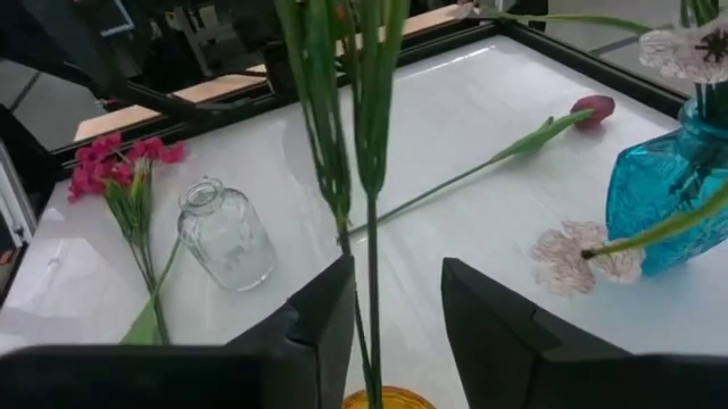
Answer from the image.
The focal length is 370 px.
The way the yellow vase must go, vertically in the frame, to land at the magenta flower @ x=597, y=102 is up.
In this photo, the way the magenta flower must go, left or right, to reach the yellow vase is left.
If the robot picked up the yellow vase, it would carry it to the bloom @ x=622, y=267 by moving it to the right in the frame.
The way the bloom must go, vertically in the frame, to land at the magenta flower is up.
